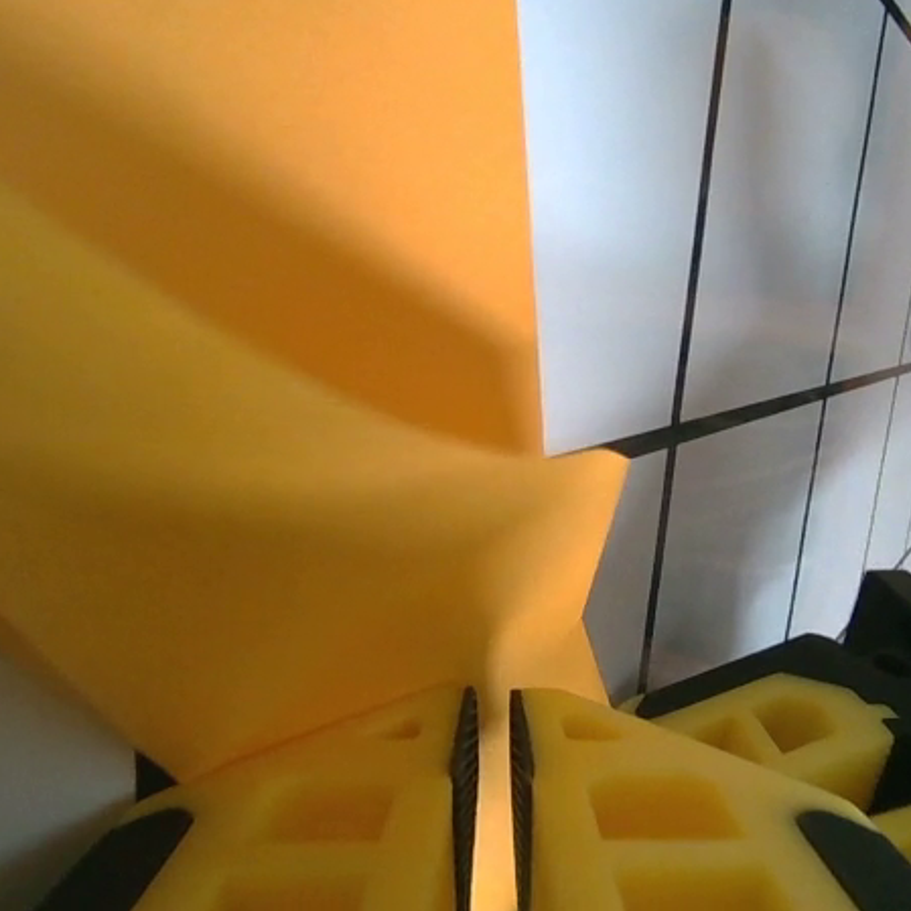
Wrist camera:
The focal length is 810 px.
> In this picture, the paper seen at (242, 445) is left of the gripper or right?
left
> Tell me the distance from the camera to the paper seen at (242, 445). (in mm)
66 millimeters
